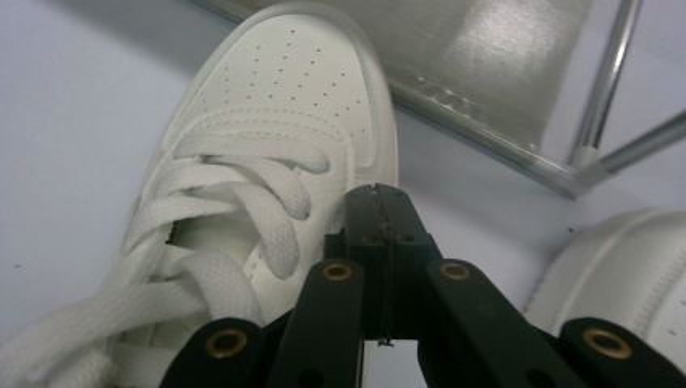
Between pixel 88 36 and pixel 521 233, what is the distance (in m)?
0.270

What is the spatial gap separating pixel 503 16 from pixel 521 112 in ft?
0.251

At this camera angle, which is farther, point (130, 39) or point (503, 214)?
point (130, 39)

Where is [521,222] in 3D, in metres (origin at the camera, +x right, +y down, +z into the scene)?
(0.094, 0.015, 0.185)

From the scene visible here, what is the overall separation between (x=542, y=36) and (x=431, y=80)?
91 millimetres

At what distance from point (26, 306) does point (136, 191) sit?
0.065 metres

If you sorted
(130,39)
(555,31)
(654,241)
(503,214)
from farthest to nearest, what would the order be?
1. (555,31)
2. (130,39)
3. (503,214)
4. (654,241)

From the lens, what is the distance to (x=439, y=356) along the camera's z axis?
67 mm

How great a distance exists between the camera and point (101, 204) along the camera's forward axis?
0.561ft

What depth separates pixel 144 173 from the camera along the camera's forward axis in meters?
0.178

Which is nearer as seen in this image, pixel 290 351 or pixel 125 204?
pixel 290 351

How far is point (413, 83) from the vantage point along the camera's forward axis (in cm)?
20.8

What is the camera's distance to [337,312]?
0.061 meters

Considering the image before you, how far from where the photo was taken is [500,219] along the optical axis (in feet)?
0.604

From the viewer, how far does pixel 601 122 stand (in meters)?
0.212

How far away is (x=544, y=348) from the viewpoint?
0.052m

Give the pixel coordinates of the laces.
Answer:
(235,207)

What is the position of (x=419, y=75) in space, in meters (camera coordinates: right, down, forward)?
(0.047, -0.071, 0.211)
